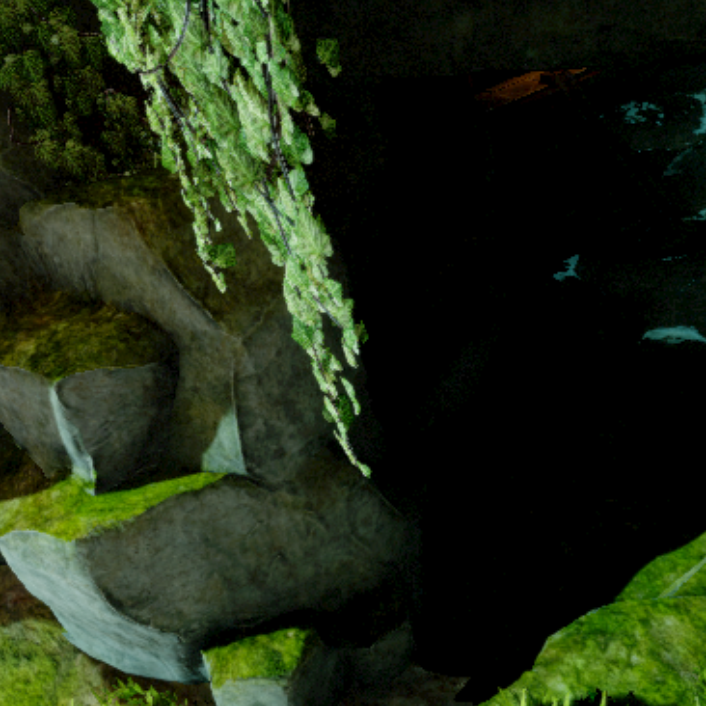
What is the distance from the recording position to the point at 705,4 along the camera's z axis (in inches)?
97.7

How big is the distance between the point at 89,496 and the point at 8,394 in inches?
42.7

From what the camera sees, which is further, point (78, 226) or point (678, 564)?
point (678, 564)

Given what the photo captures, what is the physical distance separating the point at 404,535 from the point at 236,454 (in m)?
2.26

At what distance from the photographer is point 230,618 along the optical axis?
5525 millimetres

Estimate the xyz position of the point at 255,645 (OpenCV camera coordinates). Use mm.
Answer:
(-875, 2651, 5307)

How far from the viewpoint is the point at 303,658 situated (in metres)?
5.21

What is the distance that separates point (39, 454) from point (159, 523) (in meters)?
1.38

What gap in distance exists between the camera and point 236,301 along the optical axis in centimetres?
496

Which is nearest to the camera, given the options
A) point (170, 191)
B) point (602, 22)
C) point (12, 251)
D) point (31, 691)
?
point (602, 22)

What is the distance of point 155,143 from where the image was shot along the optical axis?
5.46 meters

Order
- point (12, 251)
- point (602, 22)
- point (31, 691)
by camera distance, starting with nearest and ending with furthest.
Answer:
point (602, 22)
point (12, 251)
point (31, 691)

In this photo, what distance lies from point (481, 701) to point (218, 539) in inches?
126

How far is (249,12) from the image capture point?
6.99 ft

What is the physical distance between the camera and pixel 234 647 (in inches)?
211

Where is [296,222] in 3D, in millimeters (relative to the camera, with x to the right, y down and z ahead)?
(-216, -481, 2467)

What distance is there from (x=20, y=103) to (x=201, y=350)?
2.42 m

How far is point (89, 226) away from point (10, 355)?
122 centimetres

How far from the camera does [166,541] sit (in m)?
5.07

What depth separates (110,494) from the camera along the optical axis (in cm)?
516

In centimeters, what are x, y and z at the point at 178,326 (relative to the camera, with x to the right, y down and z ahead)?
(-140, -17, 507)

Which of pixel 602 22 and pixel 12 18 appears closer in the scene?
pixel 602 22
